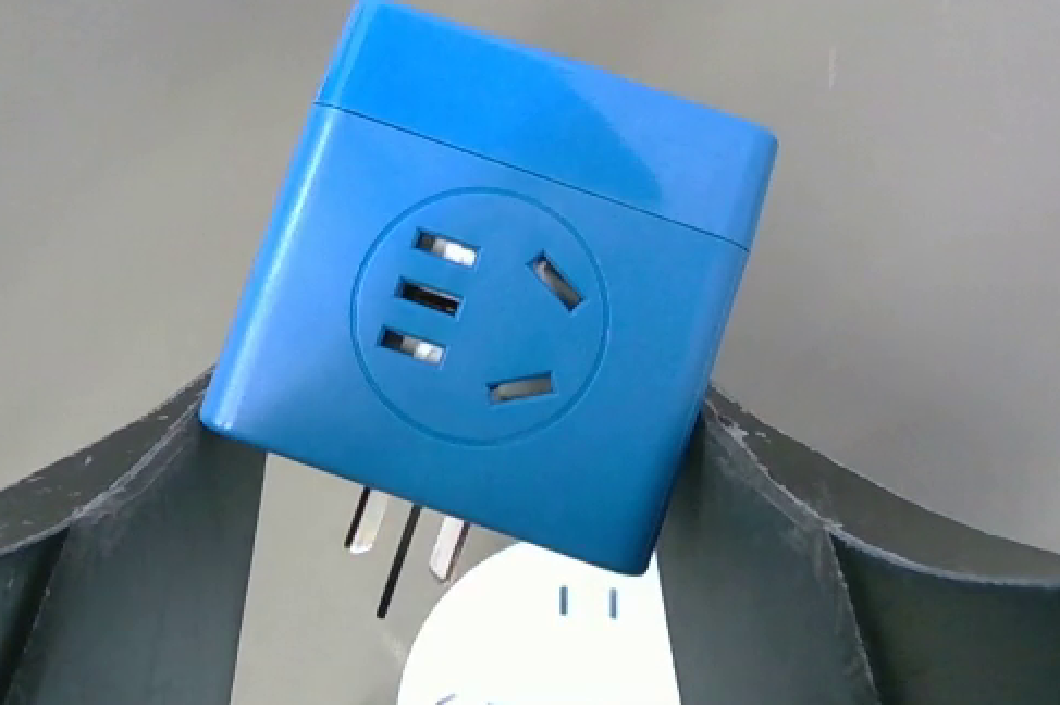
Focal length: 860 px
Q1. Verify: width of the blue cube socket at <488, 301> > 27 millimeters?
A: No
B: Yes
A1. B

Q2. Distance of the blue cube socket at <488, 301> relative to the white plug at <540, 662>?
A: 34 millimeters
B: 151 millimeters
C: 16 millimeters
D: 71 millimeters
A2. B

Q3. How far is the white plug at <540, 662> from where the picture was taken?
A: 109 millimeters
B: 429 millimeters
C: 851 millimeters
D: 216 millimeters
A3. D

Q4. Say the depth of the blue cube socket at <488, 301>.
A: 66 millimeters
B: 102 millimeters
A4. B

